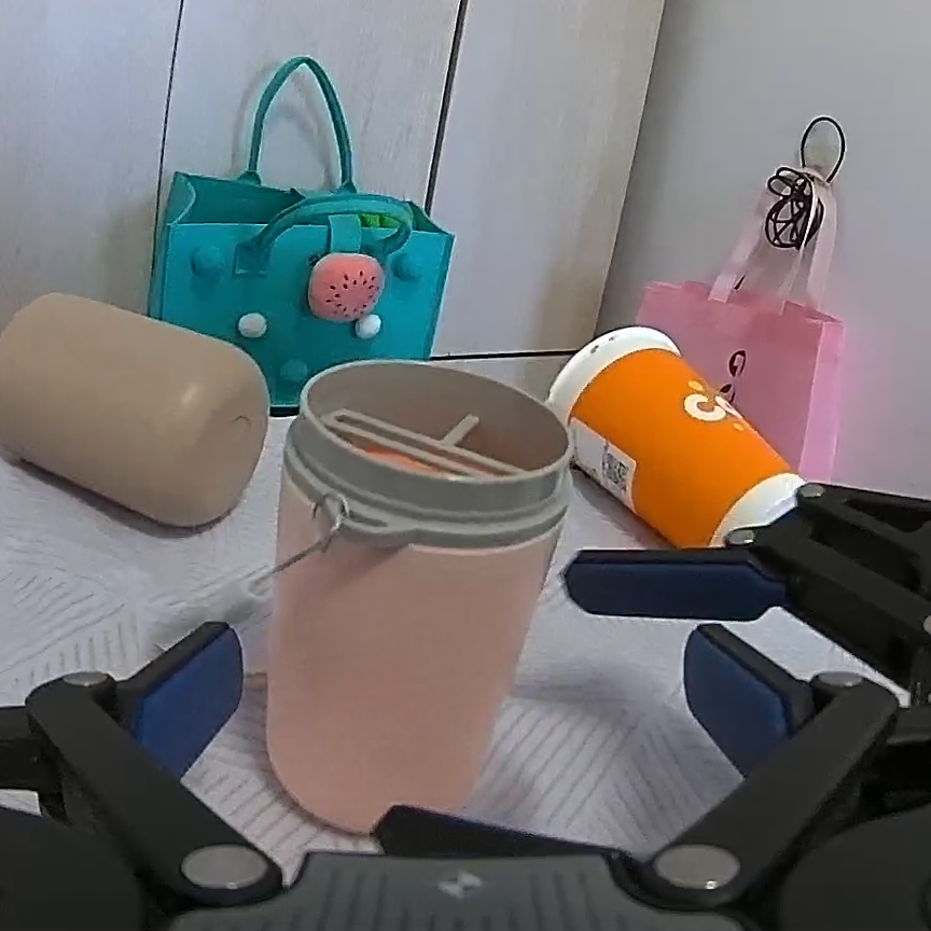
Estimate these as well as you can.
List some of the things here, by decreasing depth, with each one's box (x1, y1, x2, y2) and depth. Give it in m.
pink gift bag: [637, 171, 844, 481]; 0.911 m
teal felt handbag: [149, 57, 453, 412]; 0.748 m
orange paper cup: [547, 326, 802, 547]; 0.371 m
beige cylindrical container: [267, 362, 569, 833]; 0.144 m

